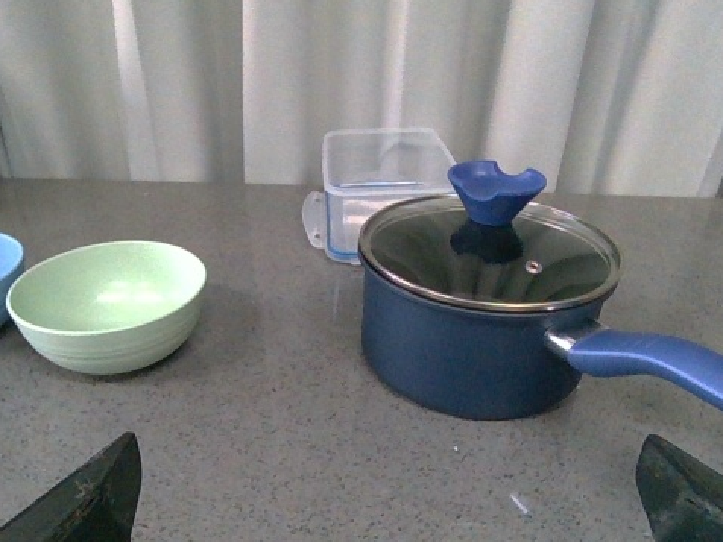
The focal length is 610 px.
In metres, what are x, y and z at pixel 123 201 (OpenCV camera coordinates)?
(-0.284, -0.083, 0.714)

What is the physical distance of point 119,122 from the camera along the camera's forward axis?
75.7cm

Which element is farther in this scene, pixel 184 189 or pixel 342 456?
pixel 184 189

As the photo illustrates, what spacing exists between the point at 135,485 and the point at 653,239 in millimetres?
669

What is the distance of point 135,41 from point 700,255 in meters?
0.651

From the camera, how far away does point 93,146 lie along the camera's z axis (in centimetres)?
77.9

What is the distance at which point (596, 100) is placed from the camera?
29.16 inches

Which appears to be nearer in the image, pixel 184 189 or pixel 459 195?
pixel 459 195

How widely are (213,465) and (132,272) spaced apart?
203mm

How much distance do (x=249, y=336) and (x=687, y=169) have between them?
60.5cm

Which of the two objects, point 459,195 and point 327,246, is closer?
point 459,195

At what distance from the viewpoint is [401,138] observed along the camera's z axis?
2.462 ft

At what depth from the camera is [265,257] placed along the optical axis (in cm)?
59.1

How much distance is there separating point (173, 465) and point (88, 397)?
9.5 centimetres

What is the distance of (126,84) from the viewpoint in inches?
28.25

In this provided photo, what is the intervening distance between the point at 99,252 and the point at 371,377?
9.38 inches

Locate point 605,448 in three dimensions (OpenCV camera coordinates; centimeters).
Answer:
(14.8, 10.9, 36.9)

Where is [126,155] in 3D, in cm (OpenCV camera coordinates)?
(-30.1, -14.8, 77.1)

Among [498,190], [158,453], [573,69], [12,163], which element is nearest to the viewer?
[158,453]

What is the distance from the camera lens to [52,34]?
27.84 inches

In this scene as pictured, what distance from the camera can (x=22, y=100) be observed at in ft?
2.382

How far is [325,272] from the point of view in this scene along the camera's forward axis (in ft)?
1.852

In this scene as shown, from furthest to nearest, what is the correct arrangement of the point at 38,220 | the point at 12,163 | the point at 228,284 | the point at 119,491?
1. the point at 12,163
2. the point at 38,220
3. the point at 228,284
4. the point at 119,491
